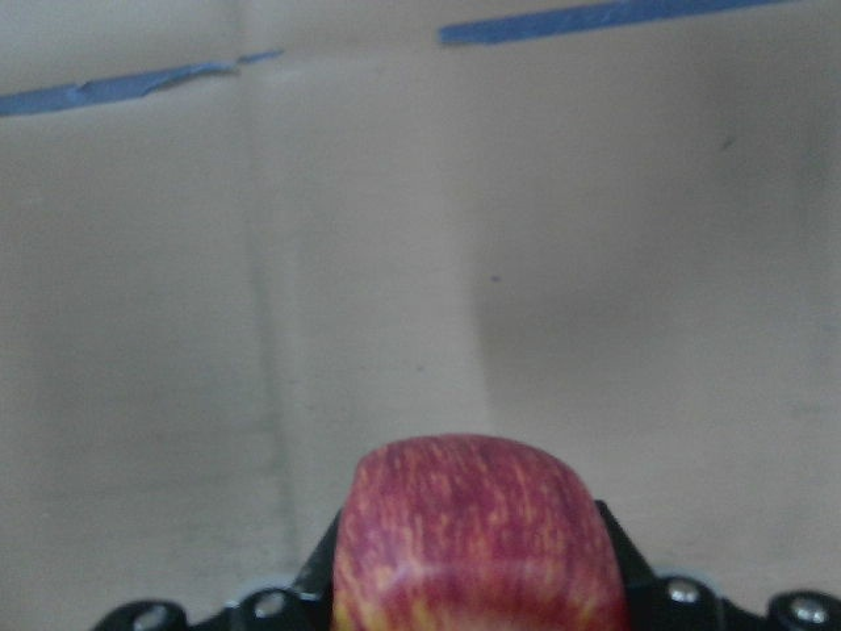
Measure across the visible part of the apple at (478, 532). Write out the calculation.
True size ≈ 5.5 cm
Endpoints: (338, 532), (606, 532)
Apparent size = 606 - 338 = 268 px
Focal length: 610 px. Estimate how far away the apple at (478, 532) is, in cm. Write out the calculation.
Distance from the camera = focal length * true size / apparent size = 610 * 5.5 / 268 = 12.5 cm
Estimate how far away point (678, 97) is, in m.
0.240
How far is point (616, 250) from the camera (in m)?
0.245
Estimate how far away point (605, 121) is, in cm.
24.1
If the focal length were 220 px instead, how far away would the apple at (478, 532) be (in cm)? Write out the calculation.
Distance from the camera = focal length * true size / apparent size = 220 * 5.5 / 268 = 4.5 cm
